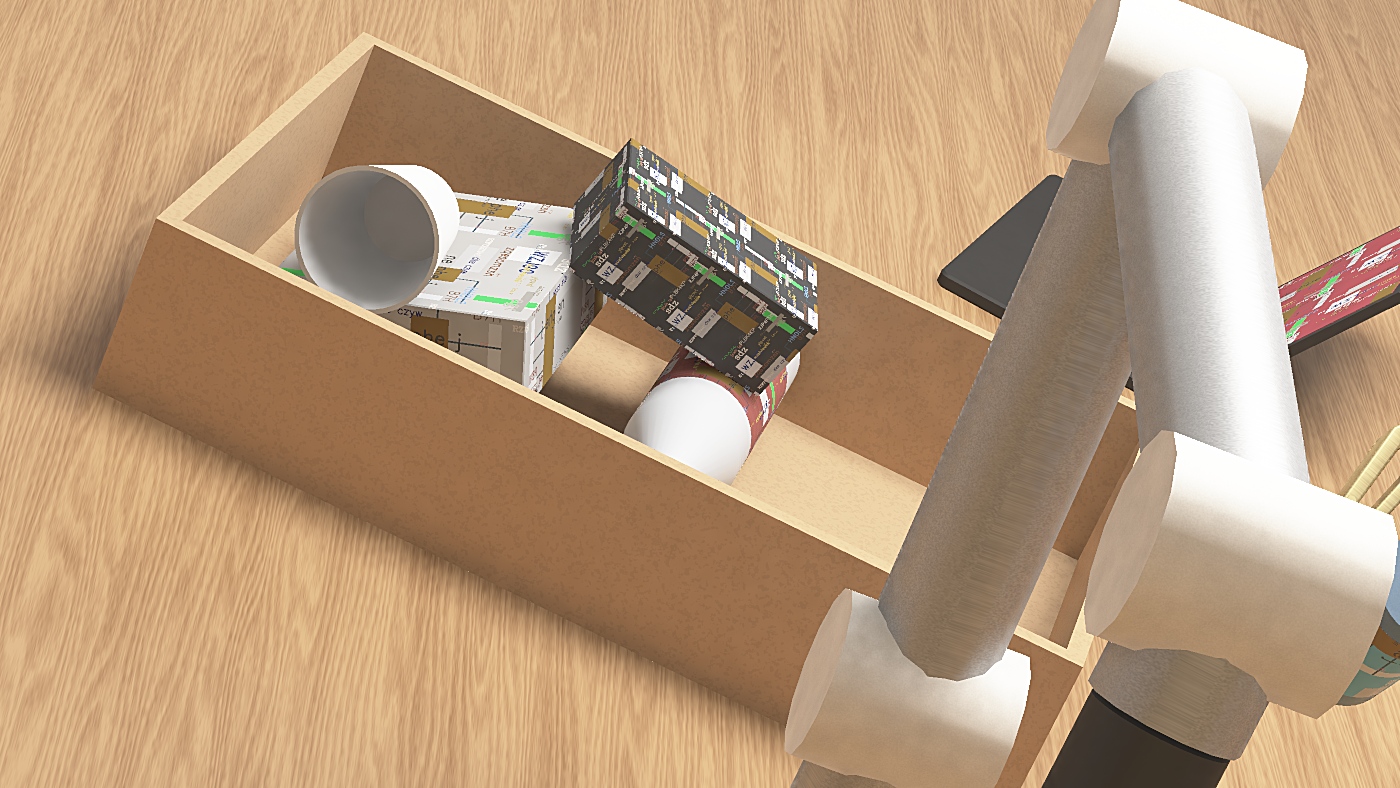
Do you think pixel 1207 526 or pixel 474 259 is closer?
pixel 1207 526

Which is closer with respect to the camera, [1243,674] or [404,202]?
[1243,674]

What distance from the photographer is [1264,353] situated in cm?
182.7

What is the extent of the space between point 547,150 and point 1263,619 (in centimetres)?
113.4

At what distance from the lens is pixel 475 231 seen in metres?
2.623

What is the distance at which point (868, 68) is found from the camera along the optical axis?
11.274ft

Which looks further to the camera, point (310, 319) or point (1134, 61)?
point (310, 319)

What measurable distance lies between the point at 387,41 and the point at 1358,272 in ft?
2.509

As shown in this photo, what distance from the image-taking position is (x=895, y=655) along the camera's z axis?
83.70 inches

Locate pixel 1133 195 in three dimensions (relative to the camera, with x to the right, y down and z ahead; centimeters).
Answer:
(20.8, -9.5, 196.2)

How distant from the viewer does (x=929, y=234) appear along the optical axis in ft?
10.406

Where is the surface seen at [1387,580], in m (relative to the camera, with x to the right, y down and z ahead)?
(0.286, 0.078, 1.703)

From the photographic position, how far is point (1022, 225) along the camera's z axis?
323.0 centimetres

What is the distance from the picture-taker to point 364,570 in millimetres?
2387

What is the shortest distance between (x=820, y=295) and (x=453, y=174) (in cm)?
26.2

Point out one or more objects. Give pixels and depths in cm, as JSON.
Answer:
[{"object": "cup", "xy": [376, 233], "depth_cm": 255.4}]

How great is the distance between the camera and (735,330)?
102.04 inches

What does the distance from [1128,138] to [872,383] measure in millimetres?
762
